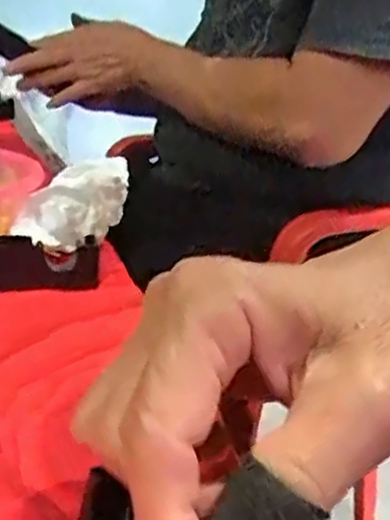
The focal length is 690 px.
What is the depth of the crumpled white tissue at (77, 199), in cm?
48.9
